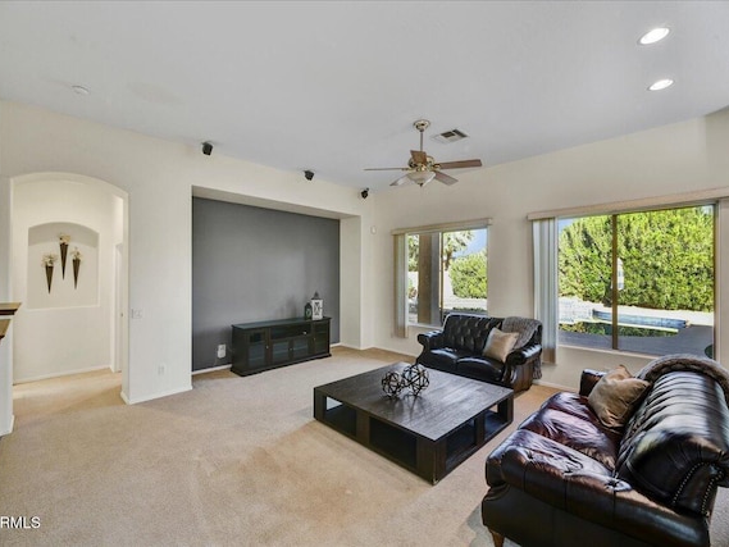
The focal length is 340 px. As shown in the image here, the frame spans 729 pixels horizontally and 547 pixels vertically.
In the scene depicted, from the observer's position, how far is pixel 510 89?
292cm

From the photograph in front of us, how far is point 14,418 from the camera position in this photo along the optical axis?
3223mm

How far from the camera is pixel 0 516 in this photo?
6.50 ft

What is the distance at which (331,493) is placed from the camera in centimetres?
225

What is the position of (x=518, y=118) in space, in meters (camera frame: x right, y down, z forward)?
(1.57, -1.59, 3.48)

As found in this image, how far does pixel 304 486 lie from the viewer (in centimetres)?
232

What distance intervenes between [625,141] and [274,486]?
4.96 metres

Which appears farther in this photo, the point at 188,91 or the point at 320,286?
the point at 320,286

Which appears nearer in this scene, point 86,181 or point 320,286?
point 86,181

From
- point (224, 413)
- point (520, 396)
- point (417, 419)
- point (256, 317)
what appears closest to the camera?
point (417, 419)

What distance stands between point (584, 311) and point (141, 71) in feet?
17.4

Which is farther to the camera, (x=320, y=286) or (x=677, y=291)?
(x=320, y=286)

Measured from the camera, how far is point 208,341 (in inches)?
198

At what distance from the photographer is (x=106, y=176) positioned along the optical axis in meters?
3.56

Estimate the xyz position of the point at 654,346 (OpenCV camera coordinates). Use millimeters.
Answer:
(3290, 833, 3906)

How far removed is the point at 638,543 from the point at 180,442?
3.10m

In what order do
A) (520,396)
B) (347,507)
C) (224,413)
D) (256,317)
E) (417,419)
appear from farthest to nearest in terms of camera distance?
(256,317)
(520,396)
(224,413)
(417,419)
(347,507)

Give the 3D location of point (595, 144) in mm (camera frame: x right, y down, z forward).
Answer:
(2788, -1566, 4142)

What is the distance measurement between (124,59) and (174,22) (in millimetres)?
697

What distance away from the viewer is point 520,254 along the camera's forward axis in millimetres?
4733

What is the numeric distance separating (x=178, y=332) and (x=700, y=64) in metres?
5.58

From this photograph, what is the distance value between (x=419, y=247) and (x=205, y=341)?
3.86 meters

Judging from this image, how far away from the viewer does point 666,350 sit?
3.81 meters
